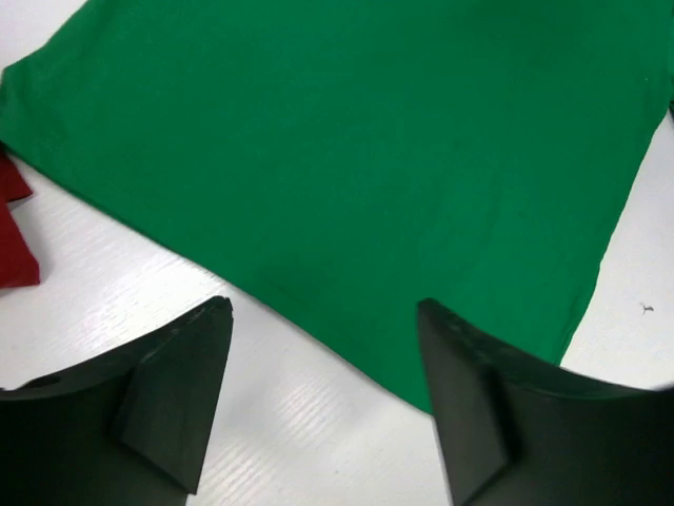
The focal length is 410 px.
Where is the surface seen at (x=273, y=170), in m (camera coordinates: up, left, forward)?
(0.063, 0.048, 0.294)

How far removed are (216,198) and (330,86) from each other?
123mm

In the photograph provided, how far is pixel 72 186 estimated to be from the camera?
255mm

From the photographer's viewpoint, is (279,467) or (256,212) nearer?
(279,467)

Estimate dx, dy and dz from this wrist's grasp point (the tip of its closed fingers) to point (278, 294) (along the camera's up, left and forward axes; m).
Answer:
(-0.008, 0.037, 0.137)

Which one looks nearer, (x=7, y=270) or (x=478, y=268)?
(x=7, y=270)

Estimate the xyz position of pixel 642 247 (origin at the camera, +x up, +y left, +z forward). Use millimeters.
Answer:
(11, -286, 385)

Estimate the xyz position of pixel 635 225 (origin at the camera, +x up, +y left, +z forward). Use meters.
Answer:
(0.032, -0.280, 0.386)

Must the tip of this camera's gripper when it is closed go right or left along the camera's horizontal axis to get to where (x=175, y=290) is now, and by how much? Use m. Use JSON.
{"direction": "left", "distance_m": 0.102}

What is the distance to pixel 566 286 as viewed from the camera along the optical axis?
0.354 metres

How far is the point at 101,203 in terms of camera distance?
26.0 cm

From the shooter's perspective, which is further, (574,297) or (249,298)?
(574,297)

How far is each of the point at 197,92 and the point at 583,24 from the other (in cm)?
37.2

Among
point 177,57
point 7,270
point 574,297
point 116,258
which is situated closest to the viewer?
point 7,270

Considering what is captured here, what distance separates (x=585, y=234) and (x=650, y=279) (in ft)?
0.279

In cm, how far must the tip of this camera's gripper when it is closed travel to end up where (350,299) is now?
15.2

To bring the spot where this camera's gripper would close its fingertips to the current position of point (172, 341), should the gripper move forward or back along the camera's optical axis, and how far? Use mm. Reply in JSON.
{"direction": "back", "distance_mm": 47}

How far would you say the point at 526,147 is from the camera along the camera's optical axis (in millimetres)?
359

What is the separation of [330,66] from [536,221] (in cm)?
21.5

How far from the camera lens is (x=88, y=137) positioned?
262 millimetres

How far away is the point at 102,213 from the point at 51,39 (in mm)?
115

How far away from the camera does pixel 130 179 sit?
0.267 meters

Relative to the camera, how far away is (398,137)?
32.5 centimetres

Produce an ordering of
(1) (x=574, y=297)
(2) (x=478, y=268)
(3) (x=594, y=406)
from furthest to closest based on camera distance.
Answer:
(1) (x=574, y=297) > (2) (x=478, y=268) > (3) (x=594, y=406)

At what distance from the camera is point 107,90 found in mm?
268

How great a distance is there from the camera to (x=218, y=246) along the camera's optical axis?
27.8cm

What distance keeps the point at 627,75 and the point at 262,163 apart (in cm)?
37.5
